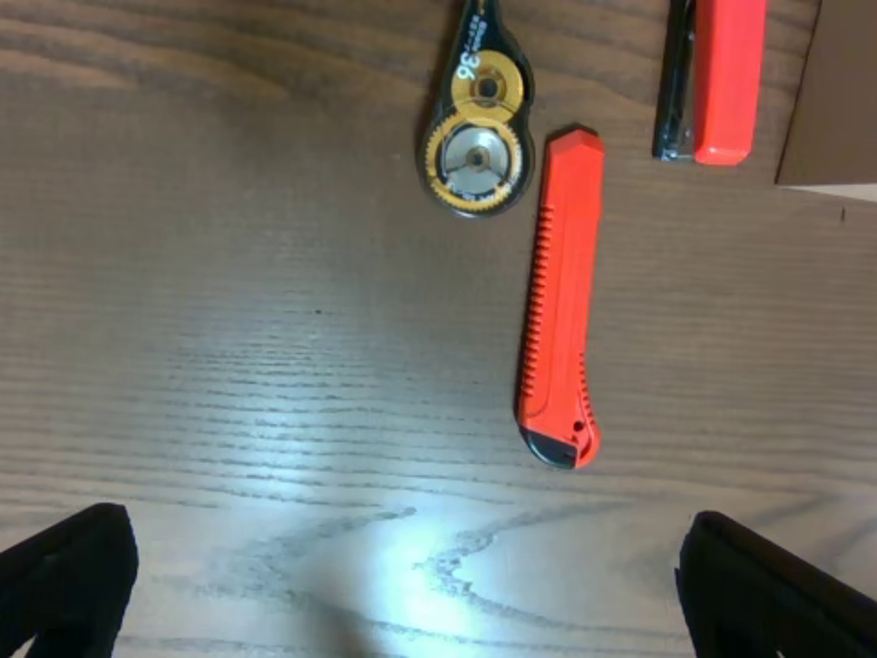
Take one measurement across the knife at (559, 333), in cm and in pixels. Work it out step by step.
Physical span ≈ 14.4 cm
Edge pixels: (557, 461), (564, 132)
Span in the image = √((564 - 557)² + (461 - 132)²) = 329 px
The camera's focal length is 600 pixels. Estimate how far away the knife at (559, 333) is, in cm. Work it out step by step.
Depth = focal length × physical span / span in the image = 600 × 14.4 / 329 = 26.3 cm
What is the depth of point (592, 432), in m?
0.269
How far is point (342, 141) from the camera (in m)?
0.245
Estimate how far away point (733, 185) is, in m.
0.268
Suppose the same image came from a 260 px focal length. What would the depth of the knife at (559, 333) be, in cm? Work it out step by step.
Depth = focal length × physical span / span in the image = 260 × 14.4 / 329 = 11.4 cm
